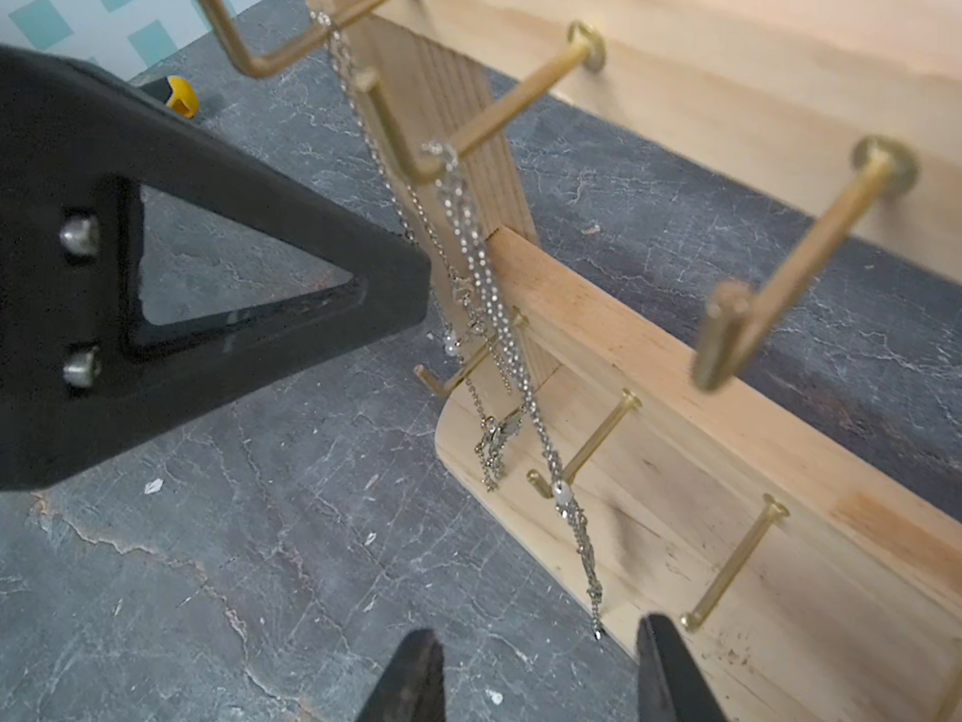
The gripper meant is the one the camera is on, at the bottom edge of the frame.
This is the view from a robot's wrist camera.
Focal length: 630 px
| in-plane offset from the gripper's centerline to the gold hook near [745, 315] | right: 0.7 inches, then up: 2.5 inches |
